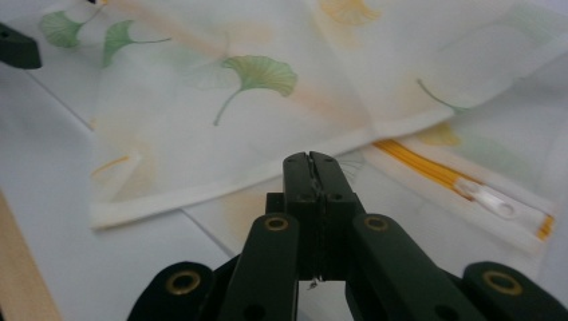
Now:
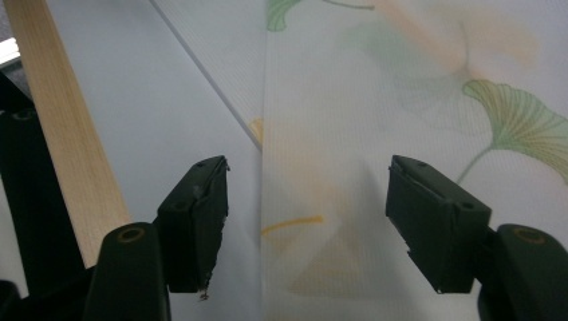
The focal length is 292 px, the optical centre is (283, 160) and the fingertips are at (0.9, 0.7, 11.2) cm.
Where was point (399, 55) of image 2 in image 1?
[186, 59]
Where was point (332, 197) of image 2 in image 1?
[135, 144]
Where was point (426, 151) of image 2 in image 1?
[198, 104]
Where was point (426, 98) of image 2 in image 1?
[200, 76]
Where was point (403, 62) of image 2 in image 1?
[188, 61]
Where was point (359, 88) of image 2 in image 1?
[159, 83]
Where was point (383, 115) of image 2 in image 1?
[173, 92]
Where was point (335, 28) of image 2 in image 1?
[146, 56]
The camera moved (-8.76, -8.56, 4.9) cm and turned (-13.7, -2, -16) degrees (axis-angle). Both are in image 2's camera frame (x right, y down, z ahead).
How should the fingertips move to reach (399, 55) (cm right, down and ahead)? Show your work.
In image 1: (186, 59)
Lens distortion: small
With the camera's turn undone = (186, 59) rotated by (13.7, 2, 16) degrees = (231, -51)
Disparity in x = 231 − 399 = -168 px
Pixels from centre = 231 − 283 = -52 px
Depth = (focal length × move right − pixels from centre × move ahead) / disparity = (292 × (-8.76) − (-52) × 4.9) / (-168) = (-2557.92 − (-254.8)) / (-168) = -2303.12 / (-168) = 13.7 cm
Right of the camera = (x − centre x) × depth / focal length = (399 − 283) × 13.7 / 292 = 5.4 cm
Down from the camera = (y − centre y) × depth / focal length = (55 − 160) × 13.7 / 292 = -4.9 cm
Offset = (right, down, depth) − fingertips = (5.4, -4.9, 13.7) − (0.9, 0.7, 11.2) = (4.5, -5.6, 2.5) cm
Would the fingertips close on that exact spot? no
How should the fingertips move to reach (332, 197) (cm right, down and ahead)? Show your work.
In image 1: (135, 144)
Lens distortion: small
With the camera's turn undone = (135, 144) rotated by (13.7, 2, 16) degrees = (160, 32)
Disparity in x = 160 − 332 = -172 px
Pixels from centre = 160 − 283 = -123 px
Depth = (focal length × move right − pixels from centre × move ahead) / disparity = (292 × (-8.76) − (-123) × 4.9) / (-172) = (-2557.92 − (-602.7)) / (-172) = -1955.22 / (-172) = 11.4 cm
Right of the camera = (x − centre x) × depth / focal length = (332 − 283) × 11.4 / 292 = 1.9 cm
Down from the camera = (y − centre y) × depth / focal length = (197 − 160) × 11.4 / 292 = 1.4 cm
Offset = (right, down, depth) − fingertips = (1.9, 1.4, 11.4) − (0.9, 0.7, 11.2) = (1.0, 0.7, 0.2) cm
Would the fingertips close on that exact spot? yes
